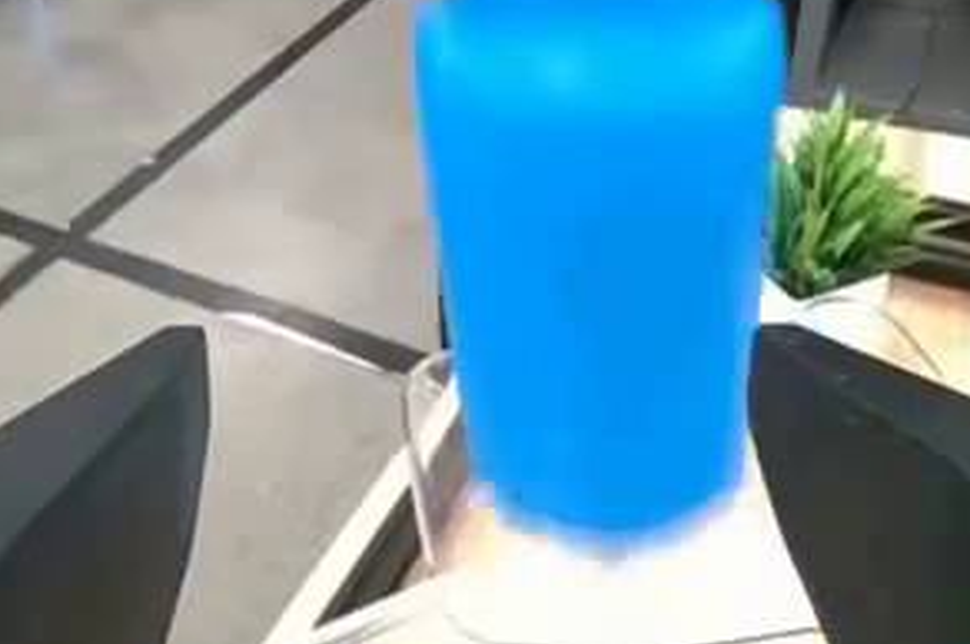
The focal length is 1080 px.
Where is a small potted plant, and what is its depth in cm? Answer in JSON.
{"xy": [858, 224], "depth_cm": 58.6}
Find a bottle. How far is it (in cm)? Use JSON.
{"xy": [606, 41], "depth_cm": 18.5}
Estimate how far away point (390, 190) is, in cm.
233.2
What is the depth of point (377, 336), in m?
1.963
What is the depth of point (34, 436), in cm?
7.9
